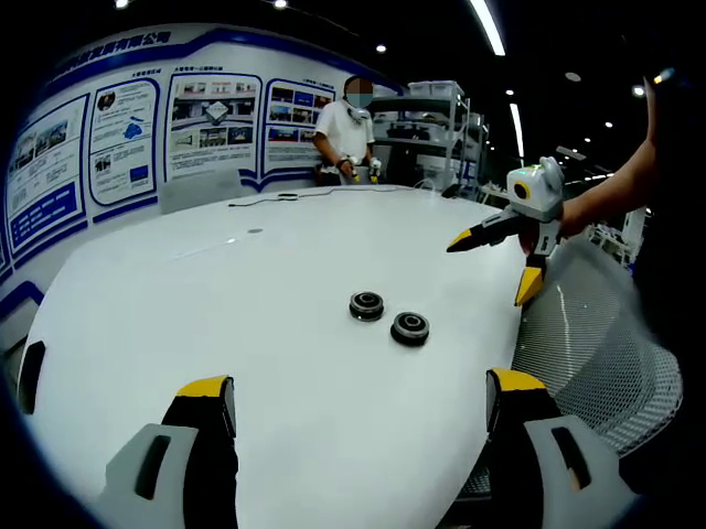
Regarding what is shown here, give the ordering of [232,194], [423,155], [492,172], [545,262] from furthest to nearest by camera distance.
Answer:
[492,172] > [423,155] > [232,194] > [545,262]

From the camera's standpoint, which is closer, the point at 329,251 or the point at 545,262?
the point at 545,262

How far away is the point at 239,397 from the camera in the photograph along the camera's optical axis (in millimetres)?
167

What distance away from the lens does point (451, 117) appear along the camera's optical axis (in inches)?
72.52

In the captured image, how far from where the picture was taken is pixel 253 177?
6.876 feet

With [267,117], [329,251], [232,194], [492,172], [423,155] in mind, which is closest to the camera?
[329,251]

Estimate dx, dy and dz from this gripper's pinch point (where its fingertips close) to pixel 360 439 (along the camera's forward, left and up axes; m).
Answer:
(0.033, 0.002, -0.074)

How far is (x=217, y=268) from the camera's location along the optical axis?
37.2 centimetres

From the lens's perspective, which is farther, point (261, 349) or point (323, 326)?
point (323, 326)

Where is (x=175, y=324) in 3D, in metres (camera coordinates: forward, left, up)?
(0.231, 0.237, -0.071)

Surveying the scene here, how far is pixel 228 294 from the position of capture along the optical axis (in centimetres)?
30.5

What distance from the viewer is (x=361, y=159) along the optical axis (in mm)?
1684

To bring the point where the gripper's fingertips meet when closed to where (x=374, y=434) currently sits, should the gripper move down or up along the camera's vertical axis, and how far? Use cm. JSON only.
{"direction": "down", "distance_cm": 7.3}

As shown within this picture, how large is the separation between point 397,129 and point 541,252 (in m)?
2.726

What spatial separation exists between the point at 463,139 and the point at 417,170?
0.821 m

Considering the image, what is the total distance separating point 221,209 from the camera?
0.784 metres

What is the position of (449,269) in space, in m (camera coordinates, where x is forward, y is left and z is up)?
(0.435, -0.180, 0.001)

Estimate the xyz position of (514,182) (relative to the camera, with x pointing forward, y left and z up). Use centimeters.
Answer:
(23.9, -20.4, 11.4)

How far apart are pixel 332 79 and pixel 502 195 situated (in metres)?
3.683

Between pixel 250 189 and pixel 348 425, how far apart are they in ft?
8.069

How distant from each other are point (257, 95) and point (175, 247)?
6.956 ft

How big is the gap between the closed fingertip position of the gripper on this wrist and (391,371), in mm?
112

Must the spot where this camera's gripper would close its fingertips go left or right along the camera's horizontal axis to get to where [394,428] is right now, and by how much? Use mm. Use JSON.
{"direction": "right", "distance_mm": 27}

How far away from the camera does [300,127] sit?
2.206 m

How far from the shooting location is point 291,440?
14.1 centimetres

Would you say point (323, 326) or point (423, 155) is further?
point (423, 155)

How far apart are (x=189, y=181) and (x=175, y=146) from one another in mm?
1122
